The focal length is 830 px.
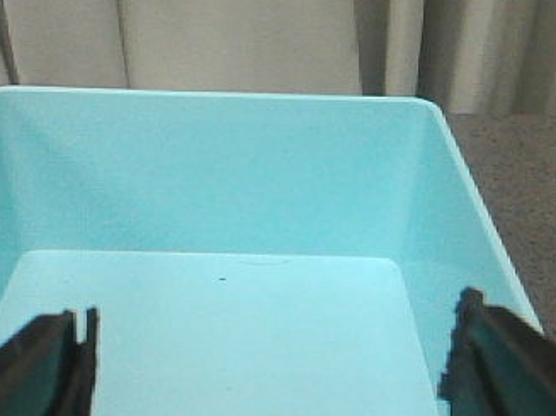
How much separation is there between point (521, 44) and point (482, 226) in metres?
0.387

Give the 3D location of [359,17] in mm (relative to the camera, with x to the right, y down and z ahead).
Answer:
(63, -147, 638)

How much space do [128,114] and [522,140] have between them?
33.5cm

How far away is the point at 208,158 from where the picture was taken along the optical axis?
456 millimetres

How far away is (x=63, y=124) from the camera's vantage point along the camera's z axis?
0.444m

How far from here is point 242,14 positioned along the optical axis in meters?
0.622

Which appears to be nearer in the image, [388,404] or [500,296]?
[500,296]

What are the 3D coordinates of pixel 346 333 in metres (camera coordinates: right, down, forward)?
(0.035, 0.065, 0.433)

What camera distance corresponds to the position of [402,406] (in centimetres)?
39.1

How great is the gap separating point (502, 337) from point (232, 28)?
0.550 metres

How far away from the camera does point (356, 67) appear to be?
650mm

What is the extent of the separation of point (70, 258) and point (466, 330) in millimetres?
391

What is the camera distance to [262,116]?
445 mm

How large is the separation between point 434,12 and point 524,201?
0.184 m

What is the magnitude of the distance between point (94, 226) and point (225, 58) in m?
0.216

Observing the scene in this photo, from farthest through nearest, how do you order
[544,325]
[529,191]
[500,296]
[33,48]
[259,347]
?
1. [33,48]
2. [529,191]
3. [544,325]
4. [259,347]
5. [500,296]

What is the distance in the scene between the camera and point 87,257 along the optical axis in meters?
0.481

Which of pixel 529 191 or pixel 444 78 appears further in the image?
pixel 444 78

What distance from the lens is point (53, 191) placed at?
0.465 meters

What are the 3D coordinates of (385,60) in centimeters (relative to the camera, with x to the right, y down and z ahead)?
(8.5, -11.8, 66.0)

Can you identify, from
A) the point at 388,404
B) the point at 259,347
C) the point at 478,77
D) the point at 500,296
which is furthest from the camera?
the point at 478,77

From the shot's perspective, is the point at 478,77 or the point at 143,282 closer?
the point at 143,282

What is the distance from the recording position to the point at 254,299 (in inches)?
17.87
